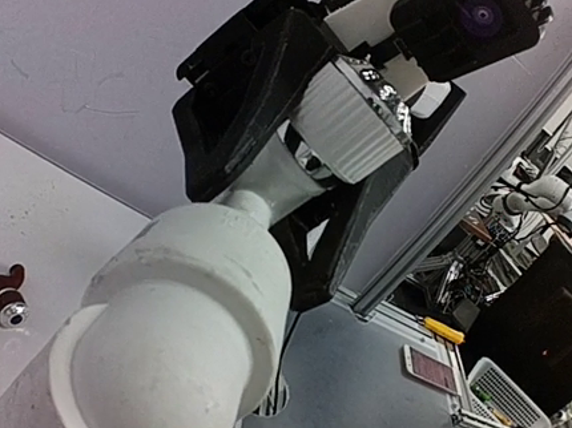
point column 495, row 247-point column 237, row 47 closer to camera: point column 237, row 47
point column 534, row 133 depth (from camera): 0.6m
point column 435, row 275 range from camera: 2.6m
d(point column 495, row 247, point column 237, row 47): 2.7m
